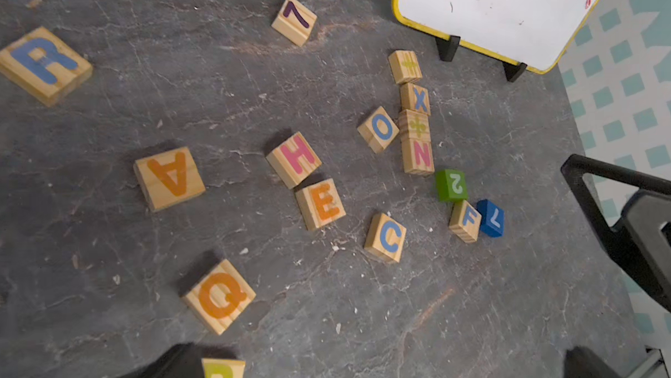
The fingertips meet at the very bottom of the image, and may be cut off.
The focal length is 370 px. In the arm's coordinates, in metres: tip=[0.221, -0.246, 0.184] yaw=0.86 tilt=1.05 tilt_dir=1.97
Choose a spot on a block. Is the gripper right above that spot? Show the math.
Block: pixel (38, 60)
Where the gripper would land: (198, 350)
Error right in the picture ≈ -0.112 m
Error up in the picture ≈ 0.135 m
Picture right, in the arm's axes = (cos(yaw), sin(yaw)) = (cos(0.86), sin(0.86)) = (0.652, 0.758)
Picture up, in the arm's axes = (-sin(yaw), cos(yaw)) = (-0.758, 0.652)
Move = error right × picture right + error up × picture up = -0.112 × (0.652, 0.758) + 0.135 × (-0.758, 0.652) = (-0.175, 0.003) m
New position = tip + move = (0.221, -0.246) + (-0.175, 0.003) = (0.046, -0.243) m
Length of the move = √((-0.175)² + 0.003²) = 0.175 m
Lined up (within 0.02 m)? 0.175 ≥ 0.02, so no
